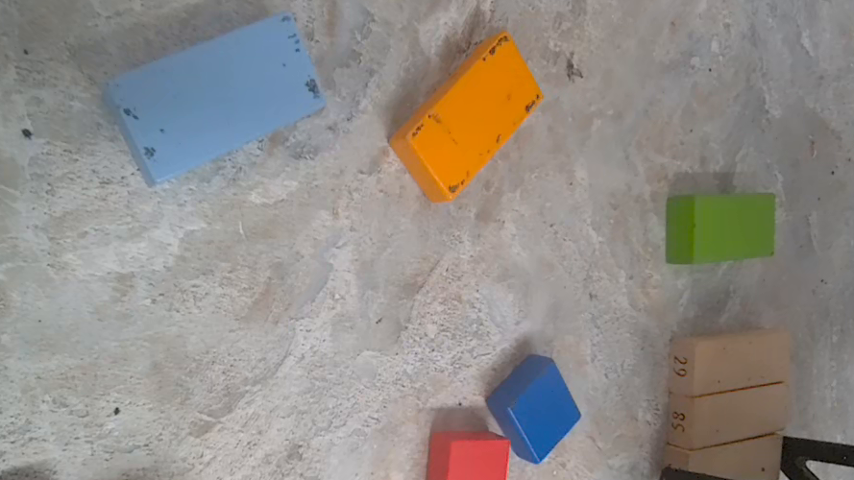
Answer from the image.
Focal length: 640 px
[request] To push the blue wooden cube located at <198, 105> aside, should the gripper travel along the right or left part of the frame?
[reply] left
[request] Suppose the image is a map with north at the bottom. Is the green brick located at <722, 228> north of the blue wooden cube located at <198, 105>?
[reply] yes
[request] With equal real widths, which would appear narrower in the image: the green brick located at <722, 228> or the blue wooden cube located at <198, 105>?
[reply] the green brick
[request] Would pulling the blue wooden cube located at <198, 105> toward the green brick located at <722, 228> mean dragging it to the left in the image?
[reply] no
